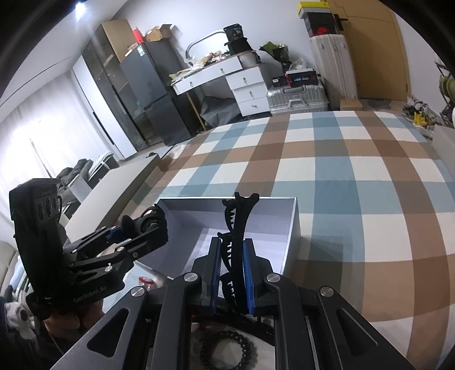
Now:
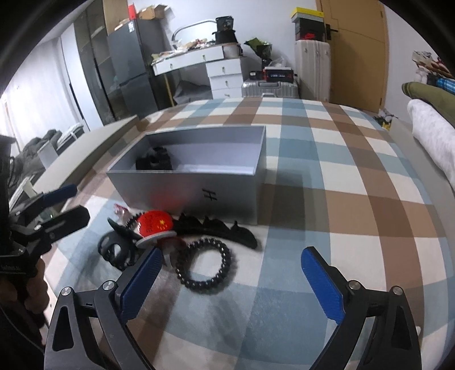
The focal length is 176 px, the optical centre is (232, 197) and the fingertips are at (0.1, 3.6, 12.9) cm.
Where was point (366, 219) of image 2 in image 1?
[407, 296]
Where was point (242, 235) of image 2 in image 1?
[263, 333]
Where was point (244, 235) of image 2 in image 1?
[266, 333]
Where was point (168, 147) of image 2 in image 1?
[189, 212]
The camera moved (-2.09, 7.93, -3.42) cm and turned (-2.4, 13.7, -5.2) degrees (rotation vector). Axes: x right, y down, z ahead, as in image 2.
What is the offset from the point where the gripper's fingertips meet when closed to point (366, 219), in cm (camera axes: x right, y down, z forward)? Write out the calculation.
In image 1: (407, 296)
Lens distortion: too large to triangulate
Estimated depth ≈ 15.5 cm
Right of the camera ≈ 15.2 cm
Down from the camera ≈ 2.5 cm
From the fingertips = (right, down, depth) − fingertips = (15.2, 2.5, 15.5) − (0.1, 3.6, 12.9) = (15.1, -1.1, 2.6) cm
Between the fingers? no
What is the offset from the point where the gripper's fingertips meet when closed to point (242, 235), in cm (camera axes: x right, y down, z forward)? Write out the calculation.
In image 1: (263, 333)
Lens distortion: too large to triangulate
Estimated depth ≈ 15.7 cm
Right of the camera = (x − centre x) × depth ÷ focal length = (242 − 232) × 15.7 ÷ 176 = 0.9 cm
Down from the camera = (y − centre y) × depth ÷ focal length = (235 − 197) × 15.7 ÷ 176 = 3.4 cm
From the fingertips = (right, down, depth) − fingertips = (0.9, 3.4, 15.7) − (0.1, 3.6, 12.9) = (0.8, -0.2, 2.8) cm
Between the fingers? no
